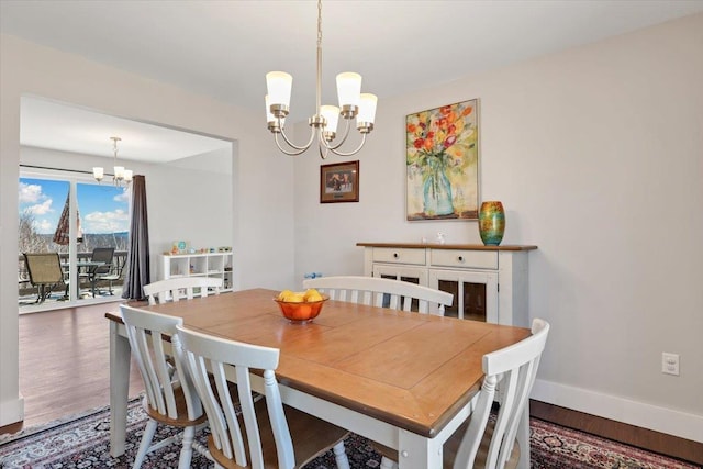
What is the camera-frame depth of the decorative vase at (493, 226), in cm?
244.3
